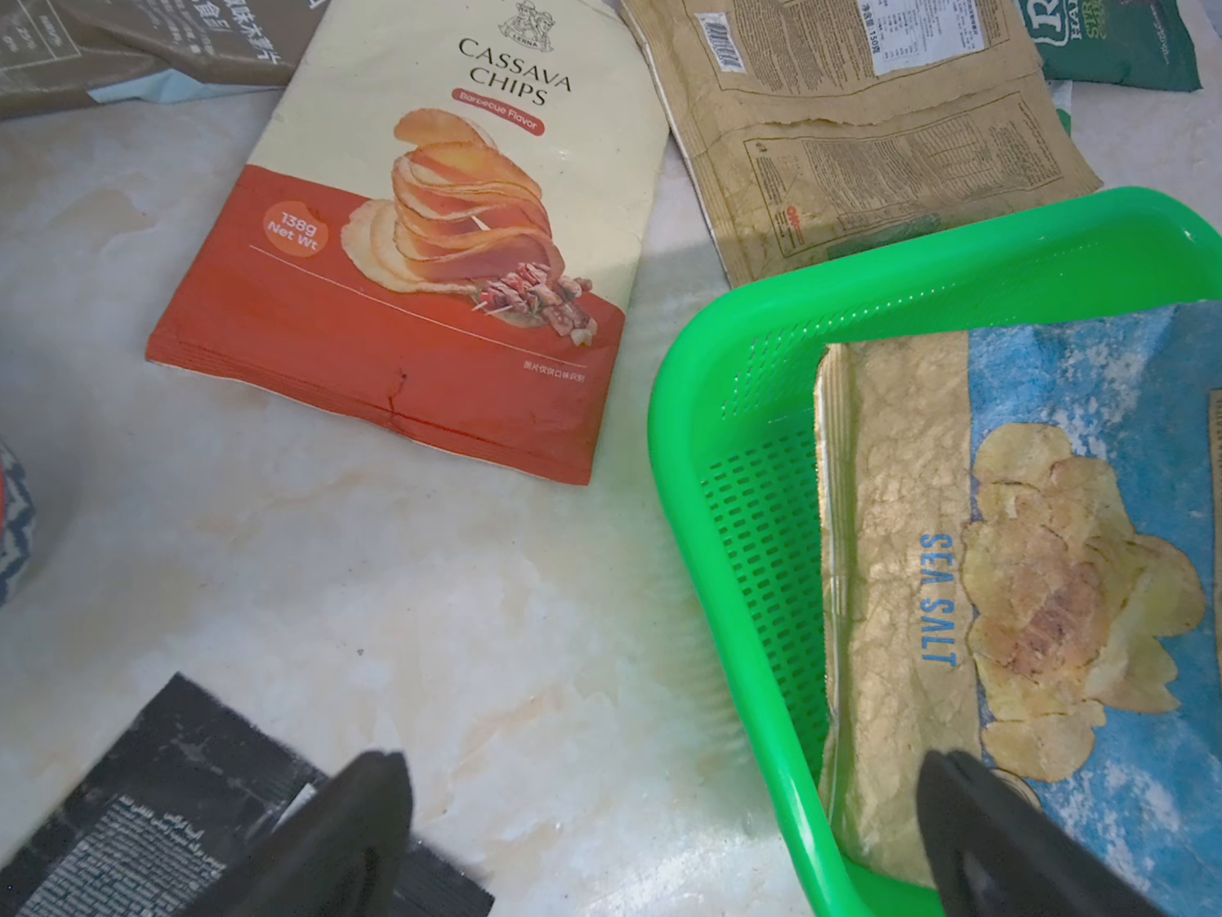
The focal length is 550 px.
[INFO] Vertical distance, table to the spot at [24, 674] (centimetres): 0.0
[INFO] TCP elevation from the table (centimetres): 17.4
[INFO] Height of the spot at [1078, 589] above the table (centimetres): 9.6
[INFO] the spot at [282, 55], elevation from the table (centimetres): 2.1
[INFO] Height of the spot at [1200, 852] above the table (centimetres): 10.3
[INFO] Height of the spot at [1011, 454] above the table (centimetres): 9.5
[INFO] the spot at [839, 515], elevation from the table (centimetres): 6.3
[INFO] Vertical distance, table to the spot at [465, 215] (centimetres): 1.7
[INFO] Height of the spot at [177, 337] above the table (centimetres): 2.0
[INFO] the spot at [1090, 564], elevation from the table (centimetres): 10.0
